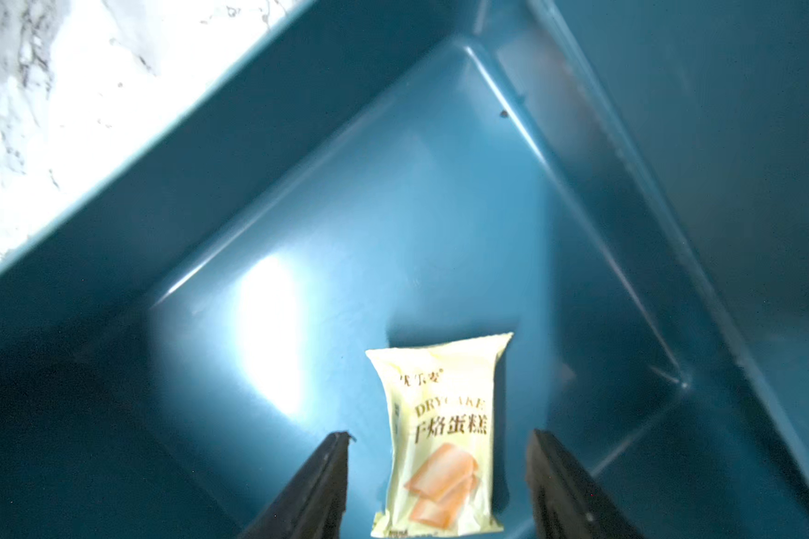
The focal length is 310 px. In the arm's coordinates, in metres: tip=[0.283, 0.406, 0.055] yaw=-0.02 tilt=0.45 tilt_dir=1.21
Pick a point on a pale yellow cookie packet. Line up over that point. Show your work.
Pale yellow cookie packet: pixel (436, 379)
Where the gripper would land: (420, 408)
Gap right in the picture ≈ 0.007 m
Gap up in the picture ≈ 0.010 m
Picture right, in the arm's axes = (cos(yaw), sin(yaw)) = (cos(-0.02), sin(-0.02)) = (1.000, -0.020)
Picture up, in the arm's axes = (-sin(yaw), cos(yaw)) = (0.020, 1.000)
Move = gap right × picture right + gap up × picture up = 0.007 × (1.000, -0.020) + 0.010 × (0.020, 1.000) = (0.007, 0.010) m
Target = tip + move = (0.283, 0.406) + (0.007, 0.010) = (0.290, 0.416) m
Distance to move = √(0.007² + 0.010²) = 0.012 m
Lined up already (within 0.02 m)? 0.012 < 0.02, so yes
